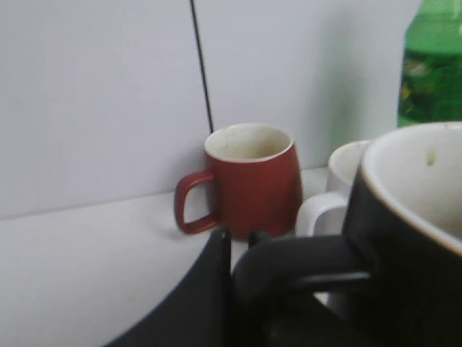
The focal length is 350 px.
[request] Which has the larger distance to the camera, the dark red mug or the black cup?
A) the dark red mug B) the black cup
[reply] A
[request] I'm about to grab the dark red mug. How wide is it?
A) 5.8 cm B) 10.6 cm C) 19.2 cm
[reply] B
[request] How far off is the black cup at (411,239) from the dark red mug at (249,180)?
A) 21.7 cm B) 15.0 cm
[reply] A
